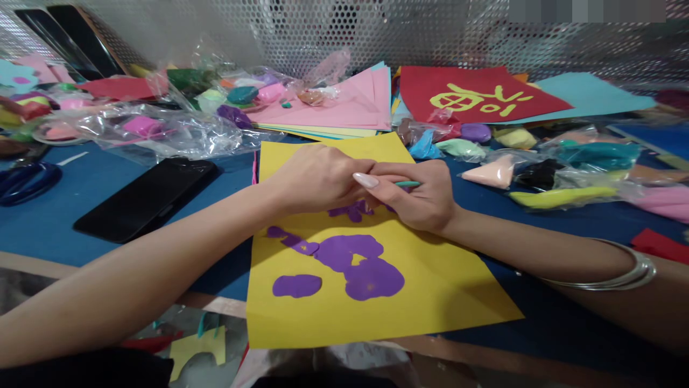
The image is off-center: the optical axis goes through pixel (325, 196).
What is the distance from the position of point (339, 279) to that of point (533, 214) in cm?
23.7

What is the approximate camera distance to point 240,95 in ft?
1.086

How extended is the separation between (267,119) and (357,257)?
0.340 m

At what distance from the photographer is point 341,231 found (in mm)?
179

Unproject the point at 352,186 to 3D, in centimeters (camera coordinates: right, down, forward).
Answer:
(2.1, -1.0, 13.2)

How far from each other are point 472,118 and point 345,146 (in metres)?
0.228

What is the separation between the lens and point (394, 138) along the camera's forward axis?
0.864 ft

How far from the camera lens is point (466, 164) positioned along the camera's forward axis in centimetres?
24.7

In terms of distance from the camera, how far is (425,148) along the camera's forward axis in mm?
243

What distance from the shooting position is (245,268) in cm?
15.7

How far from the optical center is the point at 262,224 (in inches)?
5.58

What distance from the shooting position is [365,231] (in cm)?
17.9

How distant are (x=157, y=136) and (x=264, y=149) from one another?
0.159 m

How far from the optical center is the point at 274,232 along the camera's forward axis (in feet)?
0.587

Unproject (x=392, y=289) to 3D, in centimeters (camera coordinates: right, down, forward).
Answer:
(5.7, 10.3, 14.3)

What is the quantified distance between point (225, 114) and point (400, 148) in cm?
27.2

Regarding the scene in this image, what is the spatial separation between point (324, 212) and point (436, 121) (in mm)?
259

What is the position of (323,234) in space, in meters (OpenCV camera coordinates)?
(-0.001, 0.053, 0.176)
